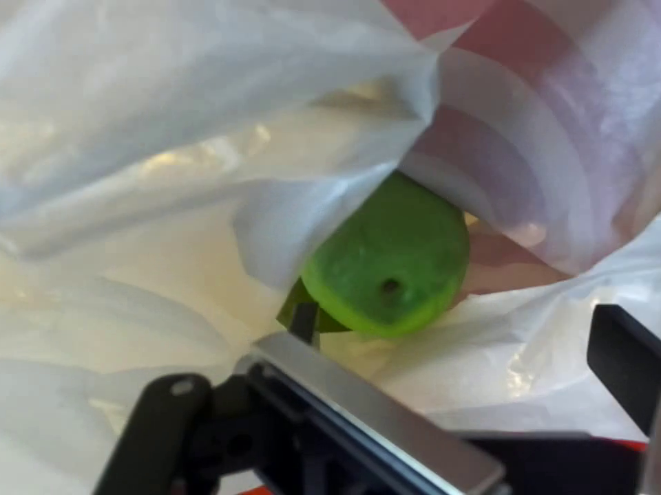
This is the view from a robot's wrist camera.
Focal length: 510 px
Identify whichever of point (156, 467) and point (538, 236) lies farther from the camera. -> point (538, 236)
Identify whichever of point (215, 471) and point (200, 361) lies farther from the camera. -> point (200, 361)
Identify whichever of point (387, 249) and point (477, 236) lies farther from the camera. -> point (477, 236)
Checking: how far is point (156, 467) from point (215, 471) in centimetres? Number only. -> 3.1
Give the depth of point (354, 466) relative to the camera. In centimetres, please. Number only. -> 8.7
